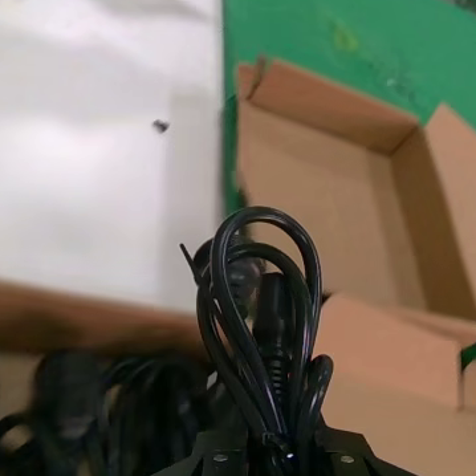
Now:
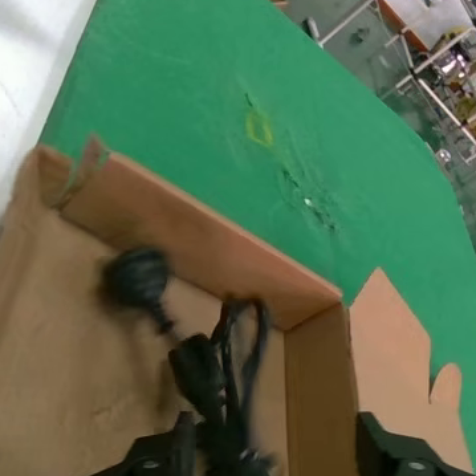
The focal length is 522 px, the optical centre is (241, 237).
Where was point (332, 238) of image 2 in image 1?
[413, 102]
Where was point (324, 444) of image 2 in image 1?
[423, 201]
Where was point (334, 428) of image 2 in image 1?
[427, 190]
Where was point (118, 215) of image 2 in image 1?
[279, 96]
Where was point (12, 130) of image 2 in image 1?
[210, 69]
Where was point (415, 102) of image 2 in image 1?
out of view
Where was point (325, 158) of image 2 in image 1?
[398, 51]
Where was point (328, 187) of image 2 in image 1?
[404, 70]
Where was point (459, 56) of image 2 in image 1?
out of view
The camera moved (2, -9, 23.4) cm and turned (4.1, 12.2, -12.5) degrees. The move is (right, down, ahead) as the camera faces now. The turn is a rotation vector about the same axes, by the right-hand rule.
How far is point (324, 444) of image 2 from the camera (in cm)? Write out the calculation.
In image 1: (423, 201)
Lens distortion: small
With the camera's turn undone = (423, 201) rotated by (-4.1, -12.2, 12.5) degrees = (305, 266)
Parallax in y = 266 - 444 = -178 px
Pixels from centre = 266 - 237 = 29 px
Depth = (focal length × move down - pixels from centre × move ahead) / parallax = (522 × (-9) - 29 × 23.4) / (-178) = (-4698 - 678.6) / (-178) = -5376.6 / (-178) = 30.2 cm
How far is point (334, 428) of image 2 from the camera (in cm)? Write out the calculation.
In image 1: (427, 190)
Lens distortion: small
With the camera's turn undone = (427, 190) rotated by (-4.1, -12.2, 12.5) degrees = (311, 256)
Parallax in y = 256 - 428 = -172 px
Pixels from centre = 256 - 237 = 19 px
Depth = (focal length × move down - pixels from centre × move ahead) / parallax = (522 × (-9) - 19 × 23.4) / (-172) = (-4698 - 444.6) / (-172) = -5142.6 / (-172) = 29.9 cm
